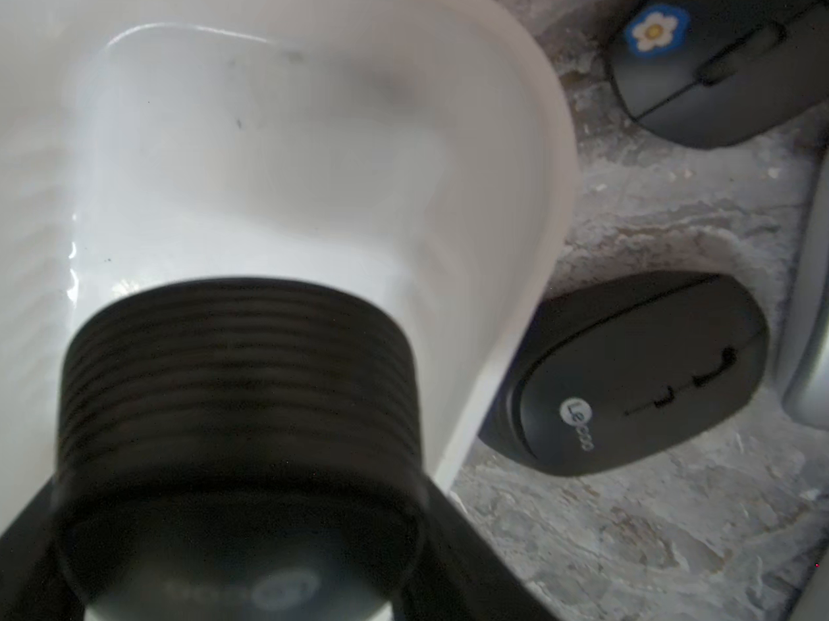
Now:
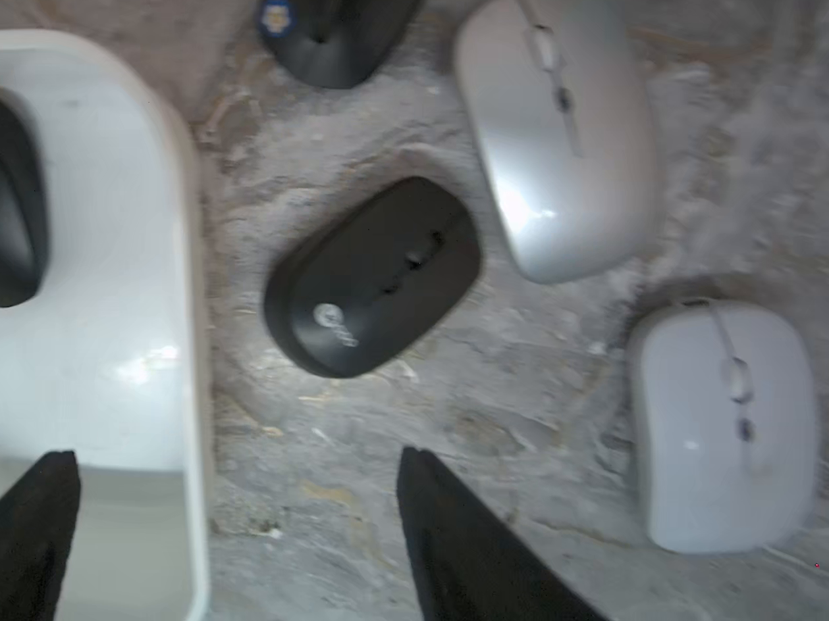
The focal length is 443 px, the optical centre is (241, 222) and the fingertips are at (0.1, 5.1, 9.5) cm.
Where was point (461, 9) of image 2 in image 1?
out of view
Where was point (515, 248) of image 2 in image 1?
[810, 386]
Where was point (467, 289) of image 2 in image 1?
[726, 416]
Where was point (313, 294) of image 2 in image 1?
[561, 383]
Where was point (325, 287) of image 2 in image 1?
[580, 379]
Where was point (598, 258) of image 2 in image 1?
out of view
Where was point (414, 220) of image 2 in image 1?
[713, 328]
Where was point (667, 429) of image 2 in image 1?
out of view
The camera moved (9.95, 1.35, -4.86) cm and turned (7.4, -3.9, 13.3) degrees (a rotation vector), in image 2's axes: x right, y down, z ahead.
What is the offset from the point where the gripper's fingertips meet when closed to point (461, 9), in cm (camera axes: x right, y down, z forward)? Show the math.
Same point in image 1: out of view, so can't triangulate
Depth ≈ 18.0 cm
Right of the camera ≈ 9.0 cm
Down from the camera ≈ -8.1 cm
Offset = (right, down, depth) - fingertips = (9.0, -8.1, 18.0) - (0.1, 5.1, 9.5) = (8.9, -13.2, 8.5) cm
Would closing now pinch that exact spot? no
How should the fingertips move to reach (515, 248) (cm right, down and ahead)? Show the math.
Same point in image 1: (810, 386)
Lens distortion: small
With the camera's turn undone = (810, 386) rotated by (-7.4, 3.9, -13.3) degrees = (958, 312)
Shift in x = 958 - 515 = 443 px
Pixels from centre = 958 - 241 = 717 px
Depth = (focal length · move right - pixels from centre · move ahead) / shift = (443 · 9.95 - 717 · (-4.86)) / 443 = (4407.85 - (-3484.62)) / 443 = 7892.47 / 443 = 17.8 cm
Right of the camera = (x - centre x) · depth / focal length = (515 - 241) · 17.8 / 443 = 11.0 cm
Down from the camera = (y - centre y) · depth / focal length = (248 - 222) · 17.8 / 443 = 1.0 cm
Offset = (right, down, depth) - fingertips = (11.0, 1.0, 17.8) - (0.1, 5.1, 9.5) = (10.9, -4.1, 8.3) cm
Would closing now pinch that exact spot? no
